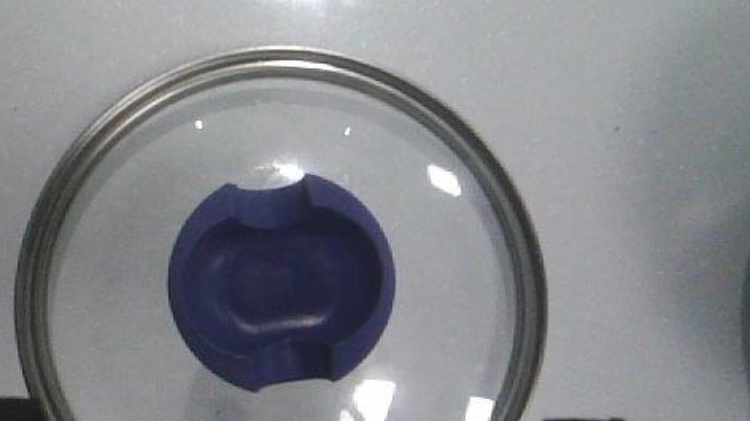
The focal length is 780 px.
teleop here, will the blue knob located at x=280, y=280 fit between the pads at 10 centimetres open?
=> yes
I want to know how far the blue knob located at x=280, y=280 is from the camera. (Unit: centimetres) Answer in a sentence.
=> That's 21.4 centimetres.
